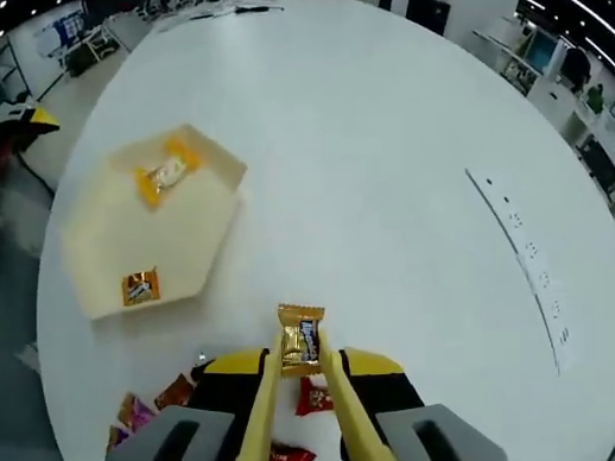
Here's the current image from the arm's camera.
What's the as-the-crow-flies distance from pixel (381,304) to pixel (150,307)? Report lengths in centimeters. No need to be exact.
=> I get 20 cm.
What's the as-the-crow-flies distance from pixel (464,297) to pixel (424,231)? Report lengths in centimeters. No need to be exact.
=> I get 8 cm.
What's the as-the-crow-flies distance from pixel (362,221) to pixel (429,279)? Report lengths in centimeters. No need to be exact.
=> I get 8 cm.
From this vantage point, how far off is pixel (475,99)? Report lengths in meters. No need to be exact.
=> Roughly 0.40 m from the viewpoint.
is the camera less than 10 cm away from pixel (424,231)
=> Nope
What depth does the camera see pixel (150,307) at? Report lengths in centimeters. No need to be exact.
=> Its depth is about 18 cm.
